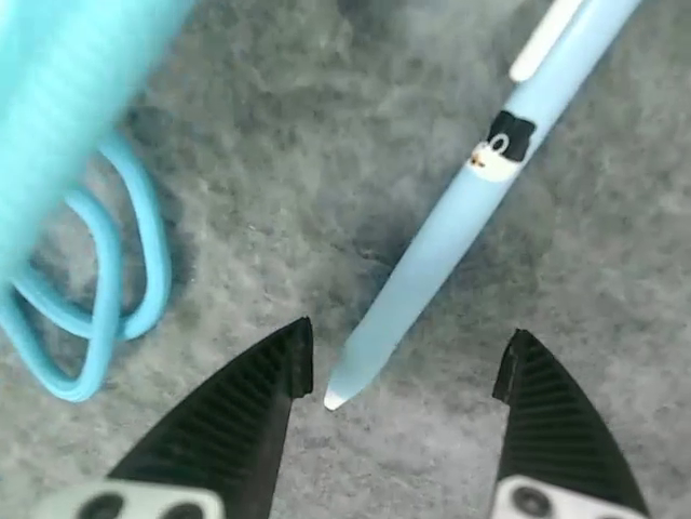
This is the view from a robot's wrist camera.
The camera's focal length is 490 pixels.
### Can you estimate how far the blue pen at 454,228 is from the point at 645,191? Round it.
5 centimeters

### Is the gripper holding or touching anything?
No, the gripper's fingers are open and don't appear to be holding or touching anything.

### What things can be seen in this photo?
There is a light blue pen, a looped turquoise cord, a blurry turquoise object and two black gripper fingers over a mottled grey surface.

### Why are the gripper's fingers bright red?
They aren't red; the gripper's fingers are black and ridged.

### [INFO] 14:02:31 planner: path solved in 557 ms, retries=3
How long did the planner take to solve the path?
557 ms

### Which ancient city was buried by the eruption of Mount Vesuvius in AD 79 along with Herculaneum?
Pompeii was buried along with Herculaneum by the eruption of Mount Vesuvius in AD 79.

